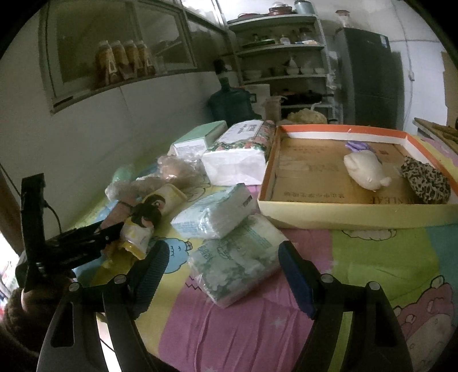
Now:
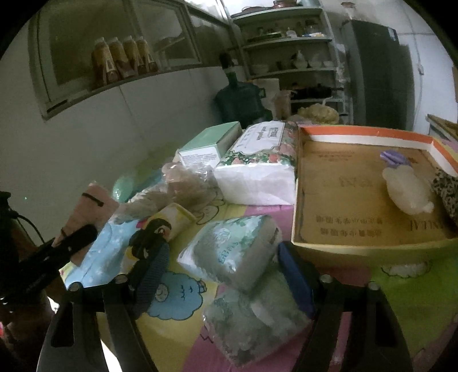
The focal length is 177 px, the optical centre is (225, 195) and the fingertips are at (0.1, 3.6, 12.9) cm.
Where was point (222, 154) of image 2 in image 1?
[209, 144]
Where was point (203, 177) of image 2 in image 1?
[193, 165]
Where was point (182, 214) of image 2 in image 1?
[174, 193]
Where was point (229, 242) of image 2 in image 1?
[210, 200]
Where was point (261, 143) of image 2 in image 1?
[240, 135]
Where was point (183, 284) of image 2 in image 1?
[173, 245]
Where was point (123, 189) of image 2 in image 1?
[122, 177]
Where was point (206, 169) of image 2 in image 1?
[196, 158]
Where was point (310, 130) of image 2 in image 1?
[287, 128]
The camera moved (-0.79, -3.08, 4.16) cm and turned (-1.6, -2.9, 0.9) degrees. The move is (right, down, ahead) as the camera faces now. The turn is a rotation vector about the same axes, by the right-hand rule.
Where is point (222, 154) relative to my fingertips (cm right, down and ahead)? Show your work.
In image 1: (209, 144)
Lens distortion: small
Corrected for the turn = (209, 144) rotated by (1.6, 2.9, -0.9) degrees = (217, 139)
Parallax in y = 139 - 154 = -15 px
Pixels from centre = 139 - 195 = -56 px
Depth = (focal length × move down - pixels from centre × move ahead) / parallax = (177 × (-3.08) - (-56) × 4.16) / (-15) = (-545.16 - (-232.96)) / (-15) = -312.2 / (-15) = 20.8 cm
Right of the camera = (x - centre x) × depth / focal length = (222 - 225) × 20.8 / 177 = -0.4 cm
Down from the camera = (y - centre y) × depth / focal length = (154 - 195) × 20.8 / 177 = -4.8 cm
Offset = (right, down, depth) - fingertips = (-0.4, -4.8, 20.8) - (0.1, 3.6, 12.9) = (-0.5, -8.4, 7.9) cm
Between the fingers? no
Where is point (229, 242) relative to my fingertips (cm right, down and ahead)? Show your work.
In image 1: (210, 200)
Lens distortion: small
Corrected for the turn = (210, 200) rotated by (1.6, 2.9, -0.9) degrees = (219, 195)
Parallax in y = 195 - 242 = -47 px
Pixels from centre = 195 - 195 = 0 px
Depth = (focal length × move down - pixels from centre × move ahead) / parallax = (177 × (-3.08) - 0 × 4.16) / (-47) = (-545.16 - 0) / (-47) = -545.16 / (-47) = 11.6 cm
Right of the camera = (x - centre x) × depth / focal length = (229 - 225) × 11.6 / 177 = 0.3 cm
Down from the camera = (y - centre y) × depth / focal length = (242 - 195) × 11.6 / 177 = 3.1 cm
Offset = (right, down, depth) - fingertips = (0.3, 3.1, 11.6) - (0.1, 3.6, 12.9) = (0.2, -0.5, -1.3) cm
Between the fingers? yes
